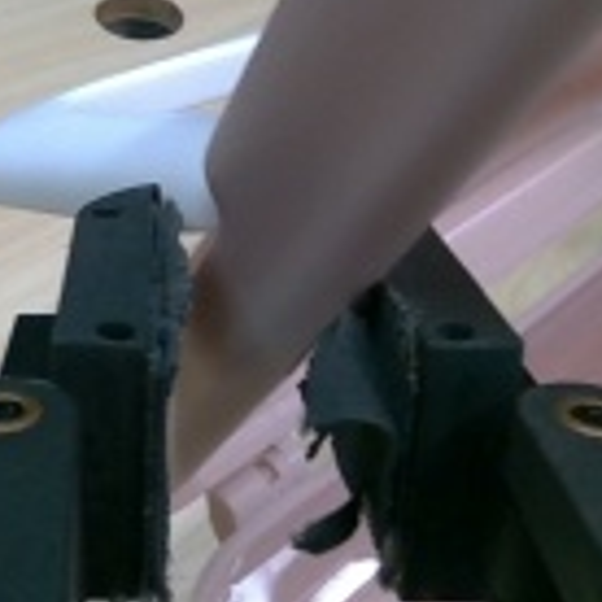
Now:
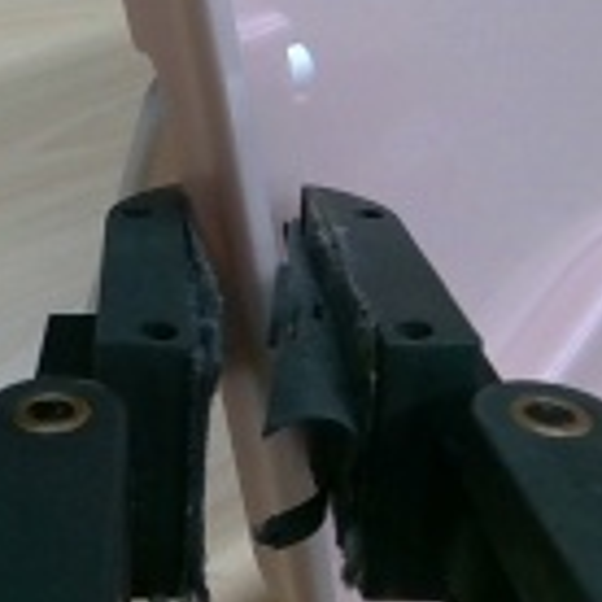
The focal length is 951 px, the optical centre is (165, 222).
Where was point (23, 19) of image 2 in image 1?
out of view
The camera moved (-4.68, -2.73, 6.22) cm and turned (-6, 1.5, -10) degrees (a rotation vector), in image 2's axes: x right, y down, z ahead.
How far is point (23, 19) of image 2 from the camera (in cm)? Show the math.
Same point in image 1: out of view, so can't triangulate
Estimated depth ≈ 36.5 cm
